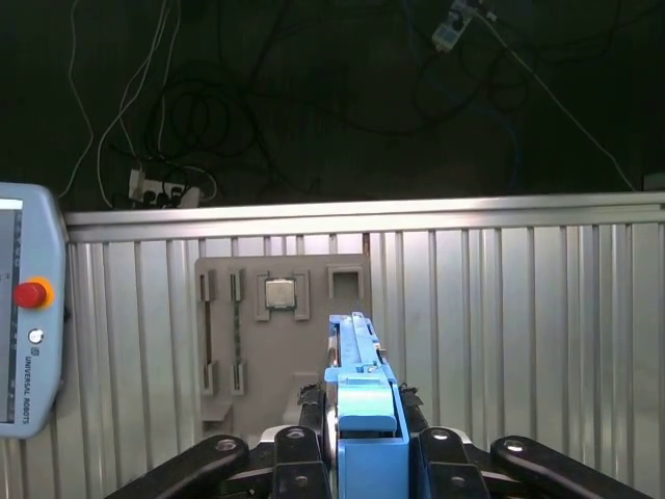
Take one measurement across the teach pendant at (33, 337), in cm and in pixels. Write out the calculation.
True size ≈ 29.0 cm
Opposite edges: (33, 185), (33, 436)
Size in the image = 436 - 185 = 251 px
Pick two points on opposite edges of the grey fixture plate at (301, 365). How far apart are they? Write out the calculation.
True size ≈ 19.0 cm
Opposite edges: (282, 256), (286, 413)
Size in the image = √((286 - 282)² + (413 - 256)²) = 157 px
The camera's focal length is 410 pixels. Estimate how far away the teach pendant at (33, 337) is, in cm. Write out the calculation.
Depth = focal length · true size / size in the image = 410 · 29.0 / 251 = 47.4 cm
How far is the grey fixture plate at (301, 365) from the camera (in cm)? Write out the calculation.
Depth = focal length · true size / size in the image = 410 · 19.0 / 157 = 49.6 cm
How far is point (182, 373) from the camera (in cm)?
50.4
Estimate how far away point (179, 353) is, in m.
0.50
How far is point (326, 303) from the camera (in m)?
0.49
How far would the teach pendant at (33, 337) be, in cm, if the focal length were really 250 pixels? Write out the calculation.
Depth = focal length · true size / size in the image = 250 · 29.0 / 251 = 28.9 cm
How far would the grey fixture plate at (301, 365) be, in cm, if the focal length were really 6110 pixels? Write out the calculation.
Depth = focal length · true size / size in the image = 6110 · 19.0 / 157 = 739.4 cm
